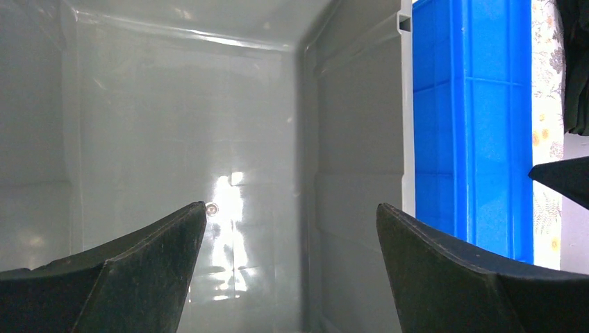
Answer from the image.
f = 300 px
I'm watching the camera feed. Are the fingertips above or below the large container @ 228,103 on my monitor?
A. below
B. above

A

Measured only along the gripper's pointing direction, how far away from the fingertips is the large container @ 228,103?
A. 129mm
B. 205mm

B

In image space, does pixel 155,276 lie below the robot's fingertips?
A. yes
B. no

A

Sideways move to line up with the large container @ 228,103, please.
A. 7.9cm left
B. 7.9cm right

A

